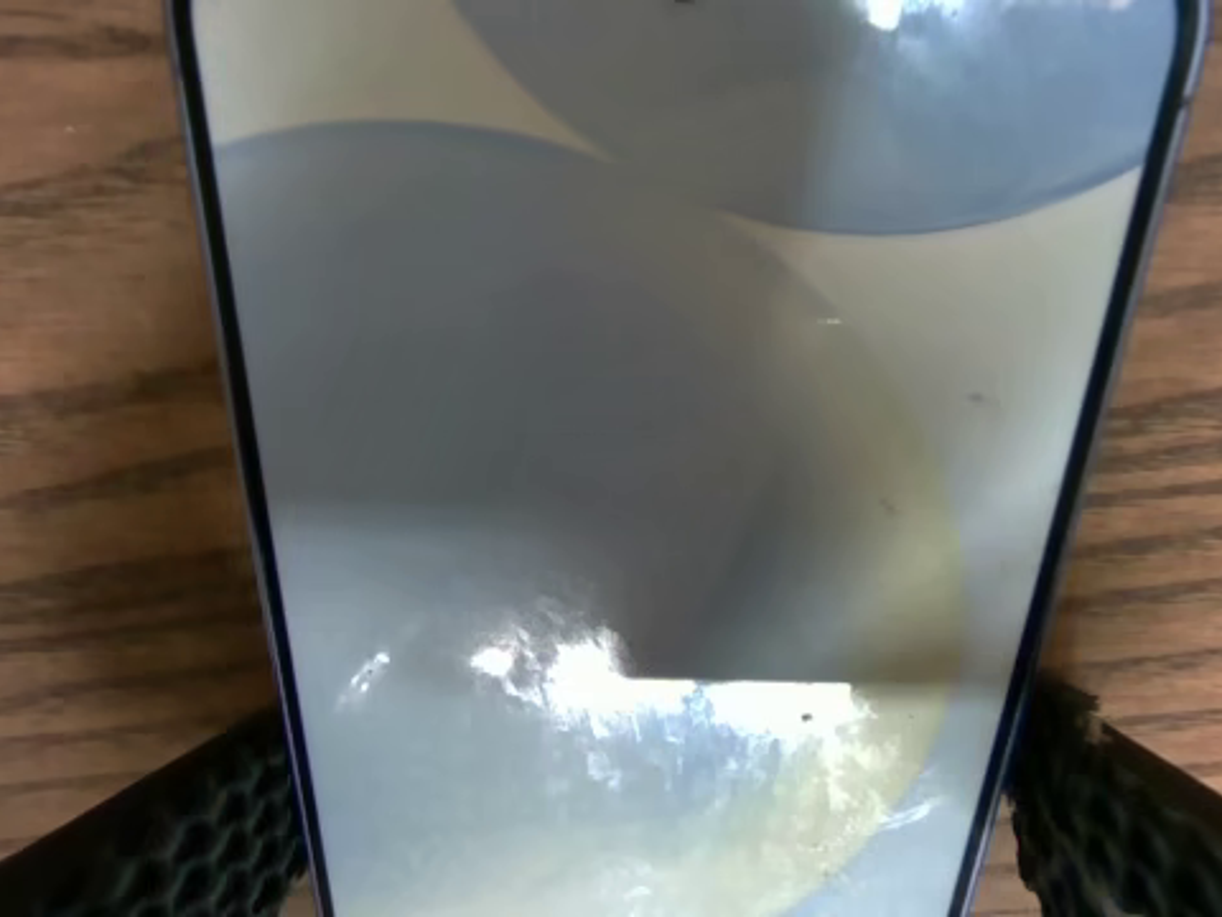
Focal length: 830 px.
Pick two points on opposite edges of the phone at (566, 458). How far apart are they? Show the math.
Real size ≈ 7.5 cm
Edges: (240, 458), (1088, 458)
Size in pixels = 1088 - 240 = 848 px
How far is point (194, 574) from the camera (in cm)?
8.7
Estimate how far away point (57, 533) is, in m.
0.086
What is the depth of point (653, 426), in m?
0.072
